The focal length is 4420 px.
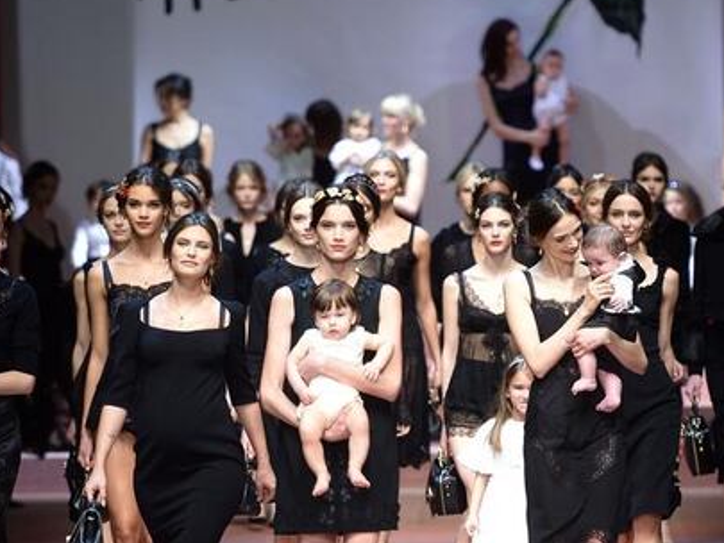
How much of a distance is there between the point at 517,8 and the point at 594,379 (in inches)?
642

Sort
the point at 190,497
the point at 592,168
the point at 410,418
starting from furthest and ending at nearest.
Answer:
the point at 592,168 → the point at 410,418 → the point at 190,497

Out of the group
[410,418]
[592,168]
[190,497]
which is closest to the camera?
[190,497]

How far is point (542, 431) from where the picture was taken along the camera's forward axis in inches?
459

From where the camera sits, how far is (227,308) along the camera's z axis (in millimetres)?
11243

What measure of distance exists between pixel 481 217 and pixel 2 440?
7.48 feet

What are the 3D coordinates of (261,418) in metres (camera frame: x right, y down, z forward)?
(-0.26, 0.38, 11.30)

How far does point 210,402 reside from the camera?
36.5 feet

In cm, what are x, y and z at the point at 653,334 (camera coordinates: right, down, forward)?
(85, 18, 1288)

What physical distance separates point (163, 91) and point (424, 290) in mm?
8959

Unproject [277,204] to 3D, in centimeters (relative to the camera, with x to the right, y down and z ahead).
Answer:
(-27, -22, 1443)

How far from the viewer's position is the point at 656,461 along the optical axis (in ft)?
40.7

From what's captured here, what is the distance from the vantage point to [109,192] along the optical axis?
13671mm

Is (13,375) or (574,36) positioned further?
(574,36)

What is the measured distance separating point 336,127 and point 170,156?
0.91 m

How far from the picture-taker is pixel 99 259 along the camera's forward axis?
12799 mm

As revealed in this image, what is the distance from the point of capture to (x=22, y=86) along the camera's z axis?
91.4 ft

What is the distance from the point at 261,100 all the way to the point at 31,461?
6.25 metres

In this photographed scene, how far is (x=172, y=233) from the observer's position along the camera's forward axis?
36.9 feet

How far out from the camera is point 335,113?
24.0 meters

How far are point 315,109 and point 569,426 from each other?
1231 cm

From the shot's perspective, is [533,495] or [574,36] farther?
[574,36]

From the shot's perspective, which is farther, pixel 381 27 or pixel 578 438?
pixel 381 27
